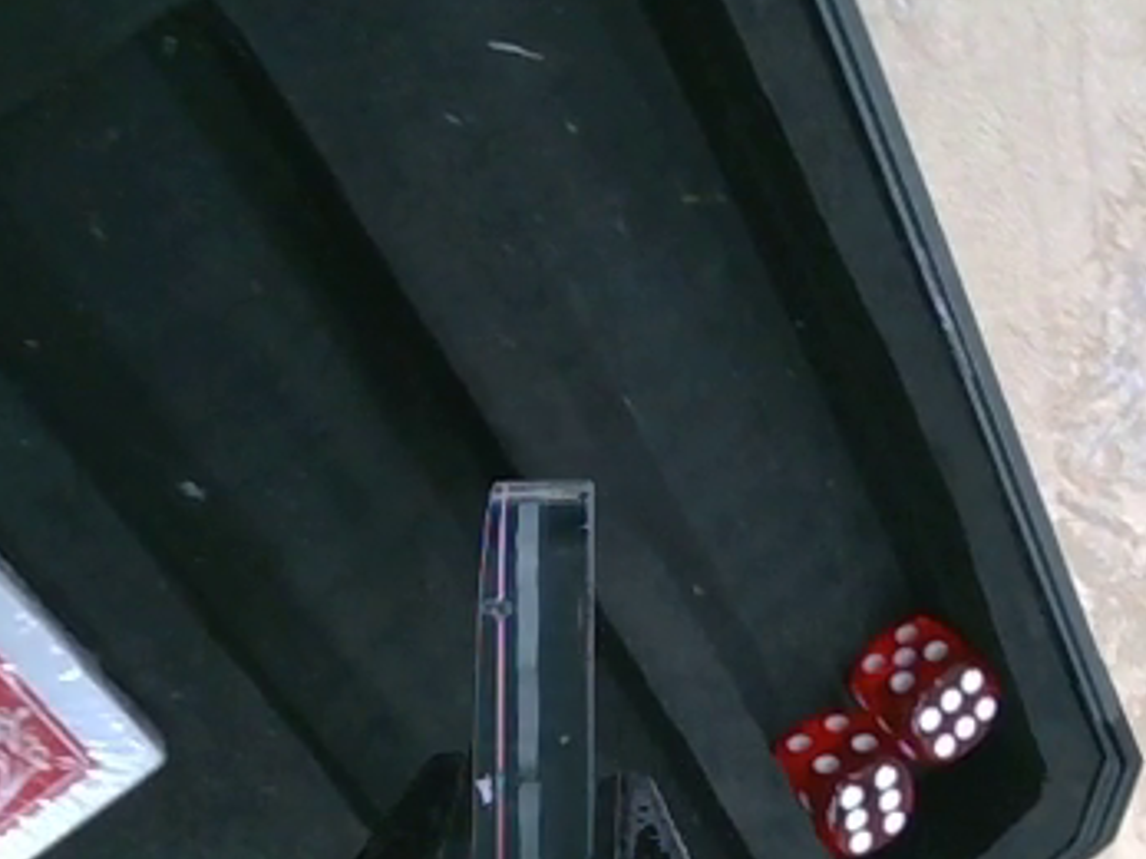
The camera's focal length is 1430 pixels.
the dice at column 919, row 682 measured width = 2.4 centimetres
depth of the dice at column 919, row 682 = 23.3 centimetres
